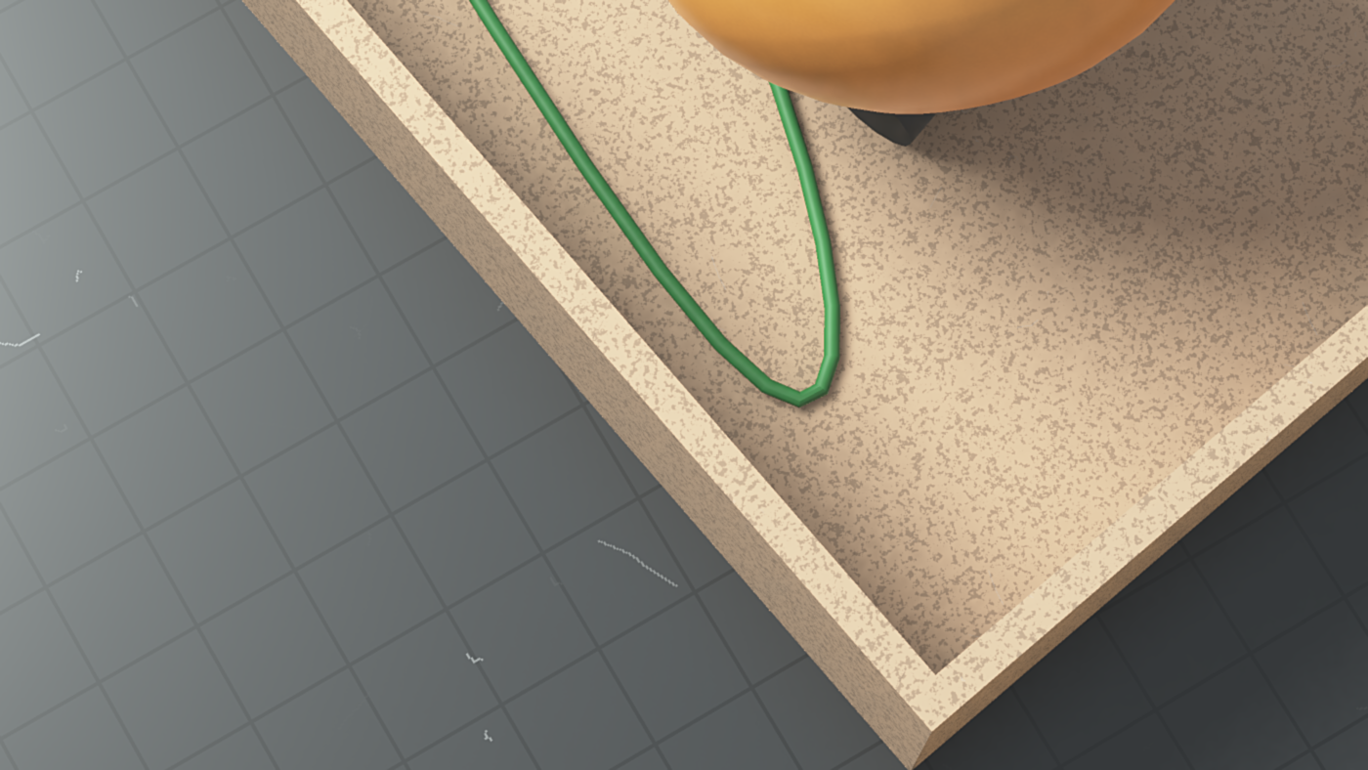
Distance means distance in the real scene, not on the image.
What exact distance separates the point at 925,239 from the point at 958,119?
3.1 cm

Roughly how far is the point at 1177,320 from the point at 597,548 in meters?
0.15

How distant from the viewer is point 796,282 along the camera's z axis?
839mm

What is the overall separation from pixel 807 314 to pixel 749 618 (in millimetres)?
73

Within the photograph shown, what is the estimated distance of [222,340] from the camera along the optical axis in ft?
2.75

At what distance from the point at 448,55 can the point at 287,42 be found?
1.54 inches

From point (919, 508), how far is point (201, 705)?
0.566 ft

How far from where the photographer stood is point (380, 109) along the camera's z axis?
0.79 meters

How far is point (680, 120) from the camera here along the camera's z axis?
0.85 m

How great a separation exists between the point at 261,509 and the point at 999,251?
7.25 inches

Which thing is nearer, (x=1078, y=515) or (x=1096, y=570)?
(x=1096, y=570)

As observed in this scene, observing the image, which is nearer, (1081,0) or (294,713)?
(1081,0)

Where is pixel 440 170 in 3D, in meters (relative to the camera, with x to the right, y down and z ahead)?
(-0.053, -0.047, 0.776)

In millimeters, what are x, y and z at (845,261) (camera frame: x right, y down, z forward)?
(38, -29, 840)

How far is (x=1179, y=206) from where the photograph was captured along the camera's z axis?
0.84 metres

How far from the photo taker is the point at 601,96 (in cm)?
84.9

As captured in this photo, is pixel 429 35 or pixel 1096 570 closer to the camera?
pixel 1096 570

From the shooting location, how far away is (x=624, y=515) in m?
0.83

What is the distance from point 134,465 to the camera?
0.83 m

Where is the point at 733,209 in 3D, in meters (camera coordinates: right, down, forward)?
(0.012, -0.042, 0.843)

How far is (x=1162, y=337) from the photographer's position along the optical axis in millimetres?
836
